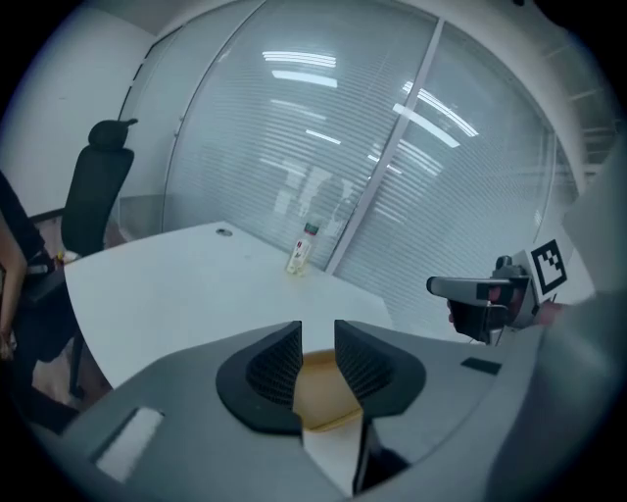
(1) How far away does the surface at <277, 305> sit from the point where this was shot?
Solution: From where the picture was taken, the surface at <277, 305> is about 13.6 in away.
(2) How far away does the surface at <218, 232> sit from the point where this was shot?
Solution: From where the picture was taken, the surface at <218, 232> is about 20.1 in away.
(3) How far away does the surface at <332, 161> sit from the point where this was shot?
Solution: From where the picture was taken, the surface at <332, 161> is about 19.8 in away.
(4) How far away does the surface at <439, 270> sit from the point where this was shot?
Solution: From where the picture was taken, the surface at <439, 270> is about 21.8 in away.
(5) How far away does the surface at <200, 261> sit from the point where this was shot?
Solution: From where the picture was taken, the surface at <200, 261> is about 13.5 in away.
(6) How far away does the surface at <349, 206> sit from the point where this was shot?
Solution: From where the picture was taken, the surface at <349, 206> is about 21.4 in away.
